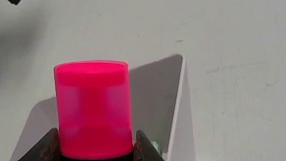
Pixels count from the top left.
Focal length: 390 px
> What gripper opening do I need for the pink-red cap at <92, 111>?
about 1.0 in
